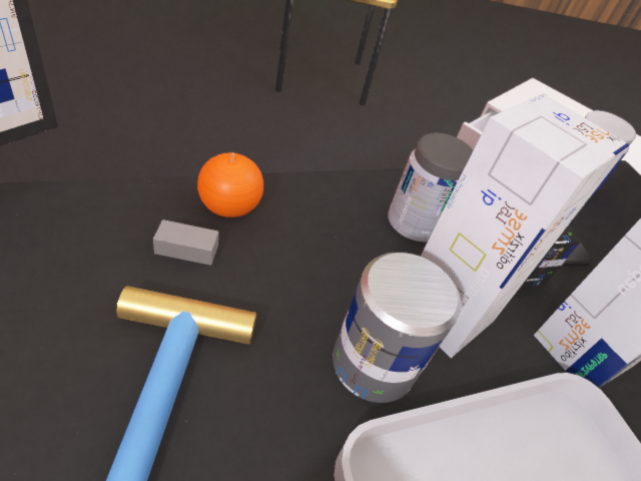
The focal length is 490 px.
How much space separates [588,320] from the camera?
0.42 m

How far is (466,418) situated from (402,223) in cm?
20.9

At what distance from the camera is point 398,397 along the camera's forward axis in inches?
15.75

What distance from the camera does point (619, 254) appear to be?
1.269ft

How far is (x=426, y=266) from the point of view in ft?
1.20

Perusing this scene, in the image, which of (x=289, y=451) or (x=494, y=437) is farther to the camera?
(x=494, y=437)

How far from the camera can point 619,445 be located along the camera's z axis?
15.91 inches

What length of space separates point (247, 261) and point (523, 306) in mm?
286

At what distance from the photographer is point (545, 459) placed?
39.4 cm

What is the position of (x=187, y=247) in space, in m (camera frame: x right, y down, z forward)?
(-0.123, 0.006, 0.454)

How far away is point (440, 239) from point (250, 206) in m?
0.20

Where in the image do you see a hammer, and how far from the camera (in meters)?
(167, 367), 0.365 meters

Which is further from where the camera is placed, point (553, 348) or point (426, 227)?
point (426, 227)

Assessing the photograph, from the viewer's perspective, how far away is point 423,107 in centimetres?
229.4

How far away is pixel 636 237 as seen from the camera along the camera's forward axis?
0.37m

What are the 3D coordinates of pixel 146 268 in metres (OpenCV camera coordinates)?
(-0.161, 0.025, 0.453)

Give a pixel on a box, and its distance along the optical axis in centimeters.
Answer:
[515,204], 33.5 centimeters

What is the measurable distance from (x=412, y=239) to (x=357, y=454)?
0.817 feet

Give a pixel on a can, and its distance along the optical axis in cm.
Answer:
(394, 326), 32.7 cm

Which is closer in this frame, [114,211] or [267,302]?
[267,302]

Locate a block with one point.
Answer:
[185,242]
